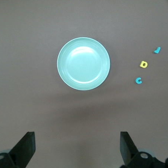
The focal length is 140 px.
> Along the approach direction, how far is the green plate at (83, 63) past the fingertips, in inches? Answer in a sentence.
Moving straight along its axis, the tool tip reaches the level of the green plate at (83, 63) after 15.8 in.
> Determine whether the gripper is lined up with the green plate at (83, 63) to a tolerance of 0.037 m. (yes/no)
no
